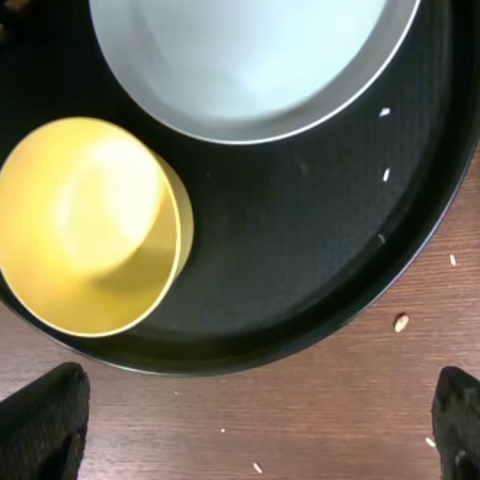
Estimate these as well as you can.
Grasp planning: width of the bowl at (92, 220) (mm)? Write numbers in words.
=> one hundred eighteen millimetres
